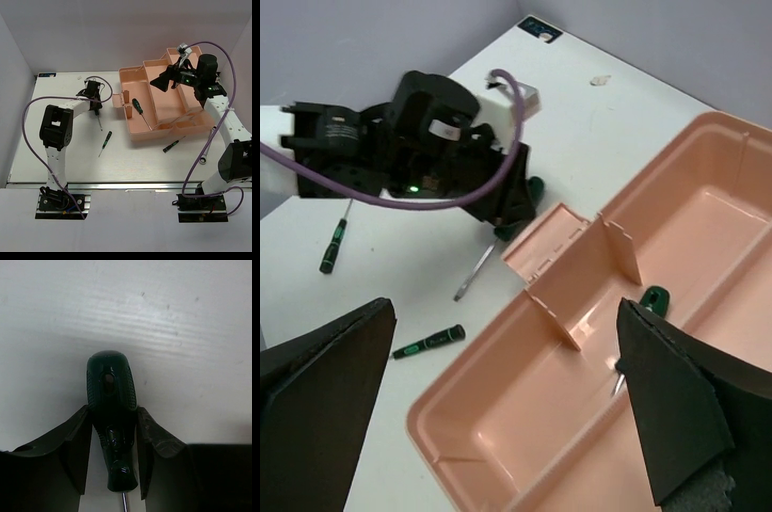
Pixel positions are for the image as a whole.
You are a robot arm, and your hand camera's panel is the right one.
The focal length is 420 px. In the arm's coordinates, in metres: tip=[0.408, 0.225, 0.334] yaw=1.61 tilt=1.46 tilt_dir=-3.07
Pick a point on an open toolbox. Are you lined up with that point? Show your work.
Open toolbox: pixel (532, 427)
Spot straight below the gripper: (611, 446)
Gap right in the image ≈ -0.079 m
Gap up in the image ≈ 0.022 m
Image right, in the arm's axes = (cos(yaw), sin(yaw)) = (cos(1.61), sin(1.61)) = (-0.039, 0.999)
Image up, in the arm's axes = (-sin(yaw), cos(yaw)) = (-0.999, -0.039)
Move = gap right × image right + gap up × image up = -0.079 × (-0.039, 0.999) + 0.022 × (-0.999, -0.039) = (-0.019, -0.080) m
New position = tip + move = (0.408, 0.225) + (-0.019, -0.080) = (0.389, 0.145) m
Distance to move = √((-0.019)² + (-0.080)²) = 0.082 m
Lined up (within 0.02 m)? 0.082 ≥ 0.02, so no
